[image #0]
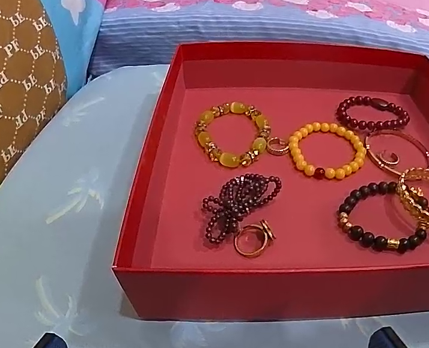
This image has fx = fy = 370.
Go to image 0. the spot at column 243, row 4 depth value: 438 millimetres
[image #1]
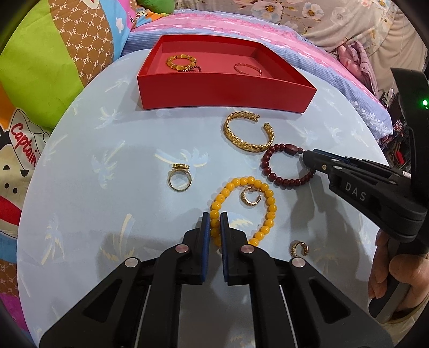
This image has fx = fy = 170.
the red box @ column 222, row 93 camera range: 183 millimetres
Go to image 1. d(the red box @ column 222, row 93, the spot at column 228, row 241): 166 millimetres
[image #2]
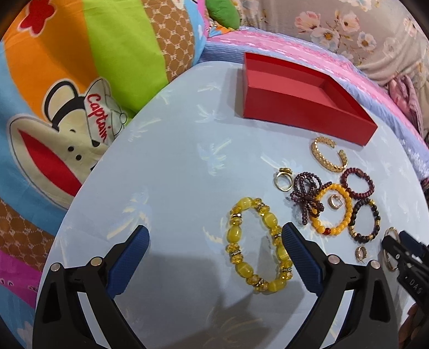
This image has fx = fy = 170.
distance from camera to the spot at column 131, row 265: 83 millimetres
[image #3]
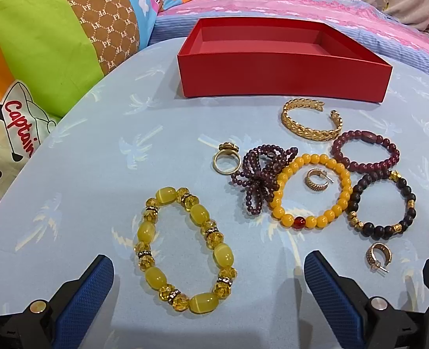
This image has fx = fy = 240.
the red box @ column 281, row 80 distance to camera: 231 millimetres
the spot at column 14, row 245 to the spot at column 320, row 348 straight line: 215 millimetres
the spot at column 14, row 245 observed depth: 134 millimetres
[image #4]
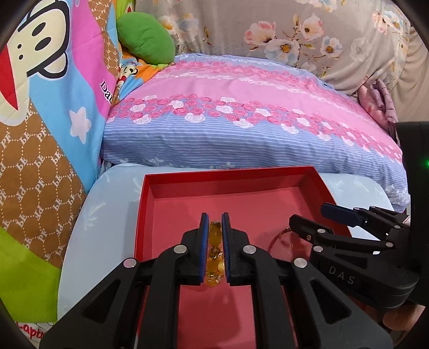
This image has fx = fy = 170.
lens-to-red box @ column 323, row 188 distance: 197 millimetres
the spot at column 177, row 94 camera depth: 370 millimetres
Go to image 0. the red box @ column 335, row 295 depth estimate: 156 millimetres
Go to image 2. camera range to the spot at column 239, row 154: 186 millimetres
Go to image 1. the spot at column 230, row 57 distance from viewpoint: 313 millimetres
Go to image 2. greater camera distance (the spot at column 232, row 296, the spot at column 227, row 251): The spot at column 227, row 251
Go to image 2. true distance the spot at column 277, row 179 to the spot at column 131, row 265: 152 millimetres
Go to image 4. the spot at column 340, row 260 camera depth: 67 millimetres
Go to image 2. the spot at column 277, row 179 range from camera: 168 millimetres
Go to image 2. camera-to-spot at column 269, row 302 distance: 99 millimetres
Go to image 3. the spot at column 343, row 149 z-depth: 184 millimetres
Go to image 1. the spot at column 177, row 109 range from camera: 190 millimetres
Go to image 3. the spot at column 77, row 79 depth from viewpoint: 288 millimetres
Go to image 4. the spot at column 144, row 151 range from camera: 293 millimetres
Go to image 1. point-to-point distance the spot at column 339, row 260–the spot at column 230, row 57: 422 millimetres
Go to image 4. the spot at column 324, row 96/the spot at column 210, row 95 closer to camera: The spot at column 210, row 95
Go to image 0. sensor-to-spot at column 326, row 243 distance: 212 millimetres
